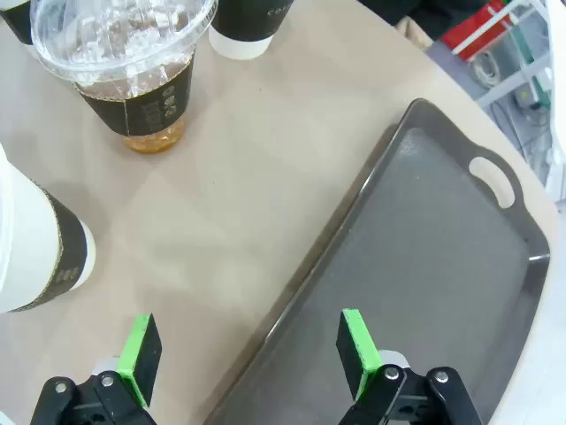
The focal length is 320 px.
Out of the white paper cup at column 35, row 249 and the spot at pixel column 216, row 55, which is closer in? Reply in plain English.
For the white paper cup at column 35, row 249 versus the spot at pixel column 216, row 55, closer to the camera is the white paper cup at column 35, row 249.
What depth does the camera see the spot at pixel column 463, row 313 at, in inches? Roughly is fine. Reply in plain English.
The range from the camera to the spot at pixel column 463, row 313 is 12in.
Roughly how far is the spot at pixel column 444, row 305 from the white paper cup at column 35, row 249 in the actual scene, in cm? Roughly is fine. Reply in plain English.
A string stretched from the spot at pixel column 444, row 305 to the white paper cup at column 35, row 249 would measure 33cm.
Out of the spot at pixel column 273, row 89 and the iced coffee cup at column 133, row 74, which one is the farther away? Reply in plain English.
Between the spot at pixel column 273, row 89 and the iced coffee cup at column 133, row 74, the object deeper in the scene is the spot at pixel column 273, row 89.
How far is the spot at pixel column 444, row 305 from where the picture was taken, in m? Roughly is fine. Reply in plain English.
From where the picture was taken, the spot at pixel column 444, row 305 is about 0.29m away.
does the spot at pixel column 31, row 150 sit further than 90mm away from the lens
yes
